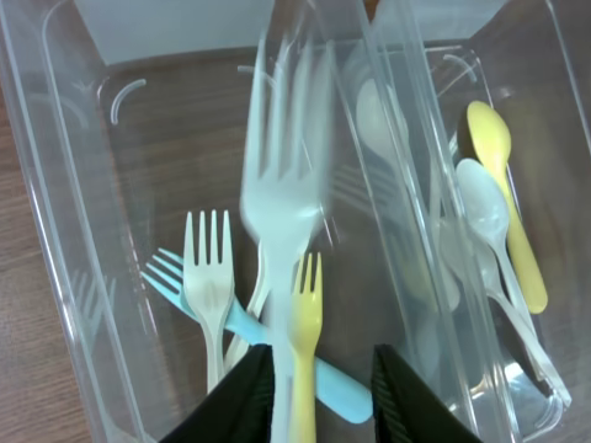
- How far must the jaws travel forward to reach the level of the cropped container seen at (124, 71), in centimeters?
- Still 17.4 cm.
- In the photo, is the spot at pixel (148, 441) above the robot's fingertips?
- No.
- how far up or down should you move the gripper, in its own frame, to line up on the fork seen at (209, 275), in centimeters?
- You'd move 5.4 cm down.
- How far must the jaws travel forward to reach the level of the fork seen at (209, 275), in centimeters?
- Still 11.9 cm.
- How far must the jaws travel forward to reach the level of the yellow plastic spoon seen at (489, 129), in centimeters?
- Still 21.7 cm.
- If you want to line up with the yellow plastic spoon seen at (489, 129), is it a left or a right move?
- That's right.
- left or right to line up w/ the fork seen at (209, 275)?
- left
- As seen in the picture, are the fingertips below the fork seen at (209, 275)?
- Yes.
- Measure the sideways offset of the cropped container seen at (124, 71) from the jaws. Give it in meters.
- It's 0.117 m left.
